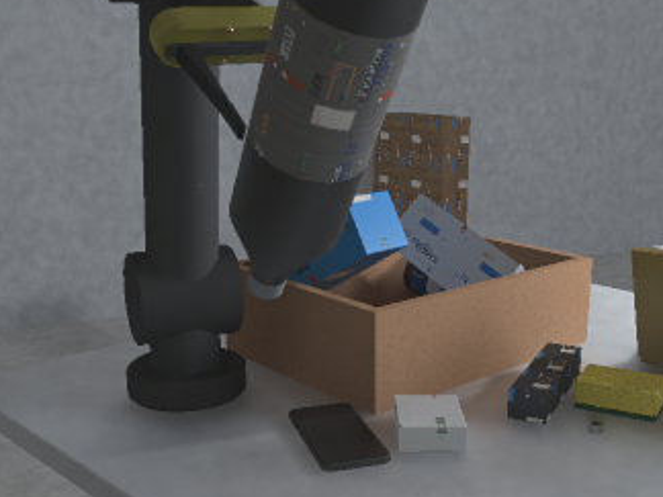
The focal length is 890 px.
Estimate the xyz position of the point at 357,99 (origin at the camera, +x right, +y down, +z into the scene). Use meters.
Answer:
(0.016, -0.094, 0.566)

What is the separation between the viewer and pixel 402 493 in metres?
0.807

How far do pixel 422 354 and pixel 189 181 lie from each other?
325 mm

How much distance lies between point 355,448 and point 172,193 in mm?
328

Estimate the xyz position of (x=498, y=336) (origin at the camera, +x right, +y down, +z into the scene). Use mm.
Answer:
(208, 110, 1100)

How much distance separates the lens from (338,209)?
2.107 ft

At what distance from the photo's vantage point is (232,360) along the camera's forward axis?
1.062 m

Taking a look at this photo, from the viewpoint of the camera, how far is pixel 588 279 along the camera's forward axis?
3.958 feet

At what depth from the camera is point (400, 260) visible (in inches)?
54.07

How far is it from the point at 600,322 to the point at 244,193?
83.3 cm

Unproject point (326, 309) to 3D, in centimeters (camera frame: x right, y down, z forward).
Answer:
(-0.6, 7.1, 102.5)

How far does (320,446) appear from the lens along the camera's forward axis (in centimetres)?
88.9

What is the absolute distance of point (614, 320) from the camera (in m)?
1.328

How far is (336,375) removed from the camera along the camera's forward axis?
1.028m

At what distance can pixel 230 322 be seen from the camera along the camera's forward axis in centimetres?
102.2
